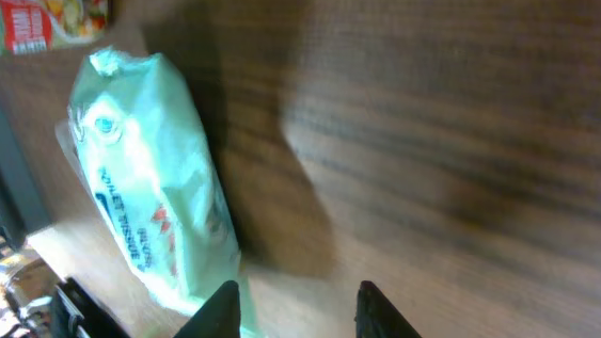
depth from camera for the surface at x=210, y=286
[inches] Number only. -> 5.4
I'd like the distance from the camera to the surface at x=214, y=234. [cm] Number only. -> 13.7
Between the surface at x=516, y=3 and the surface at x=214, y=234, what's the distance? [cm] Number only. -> 11.8
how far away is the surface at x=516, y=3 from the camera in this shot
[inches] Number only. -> 2.6
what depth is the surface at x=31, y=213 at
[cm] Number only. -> 43.7
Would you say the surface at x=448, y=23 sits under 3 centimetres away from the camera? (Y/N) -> N
